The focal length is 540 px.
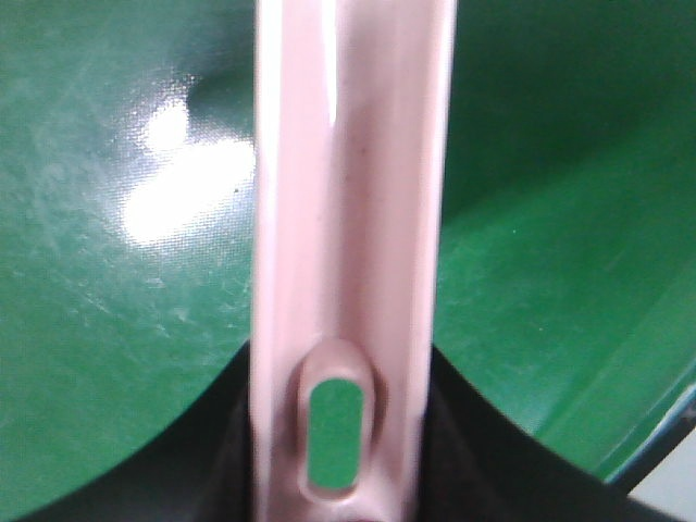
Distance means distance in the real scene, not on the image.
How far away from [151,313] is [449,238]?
10.7cm

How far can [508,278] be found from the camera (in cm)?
18.3

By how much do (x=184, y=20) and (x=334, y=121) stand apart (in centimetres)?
7.6

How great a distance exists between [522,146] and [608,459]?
139mm

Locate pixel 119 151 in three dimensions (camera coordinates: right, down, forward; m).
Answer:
(-0.066, -0.026, 0.166)

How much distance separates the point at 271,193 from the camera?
0.10 m

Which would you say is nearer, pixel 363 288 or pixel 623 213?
pixel 363 288

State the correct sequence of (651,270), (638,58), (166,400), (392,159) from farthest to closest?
(166,400)
(651,270)
(638,58)
(392,159)

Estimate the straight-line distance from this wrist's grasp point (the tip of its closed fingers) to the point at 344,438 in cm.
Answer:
10.9

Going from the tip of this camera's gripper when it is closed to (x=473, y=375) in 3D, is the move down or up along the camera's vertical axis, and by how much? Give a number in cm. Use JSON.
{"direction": "down", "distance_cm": 2.1}

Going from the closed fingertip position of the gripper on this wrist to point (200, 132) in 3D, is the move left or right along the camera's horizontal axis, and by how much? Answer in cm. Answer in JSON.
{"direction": "left", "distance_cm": 4.1}

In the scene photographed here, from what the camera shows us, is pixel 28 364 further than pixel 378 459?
Yes

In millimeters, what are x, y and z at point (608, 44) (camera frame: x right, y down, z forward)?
(77, -54, 152)

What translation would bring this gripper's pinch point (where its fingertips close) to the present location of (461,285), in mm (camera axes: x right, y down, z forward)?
(43, -13, 64)

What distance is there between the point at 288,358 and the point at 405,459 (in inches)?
1.28

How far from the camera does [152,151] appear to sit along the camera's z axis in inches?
6.53

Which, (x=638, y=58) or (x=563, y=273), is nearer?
(x=638, y=58)

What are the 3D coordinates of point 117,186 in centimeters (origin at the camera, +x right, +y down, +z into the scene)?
(-6.9, -1.6, 17.1)

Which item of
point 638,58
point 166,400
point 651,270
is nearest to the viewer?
point 638,58

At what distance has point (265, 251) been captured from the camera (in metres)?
0.10

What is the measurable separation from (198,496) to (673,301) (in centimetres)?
18.0

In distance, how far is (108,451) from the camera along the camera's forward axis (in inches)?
8.61

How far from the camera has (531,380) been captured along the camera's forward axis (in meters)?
0.20

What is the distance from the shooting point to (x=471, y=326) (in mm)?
191

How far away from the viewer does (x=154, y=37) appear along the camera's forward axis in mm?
152

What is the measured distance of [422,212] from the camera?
0.10 metres

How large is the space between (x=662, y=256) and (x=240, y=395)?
0.504 feet
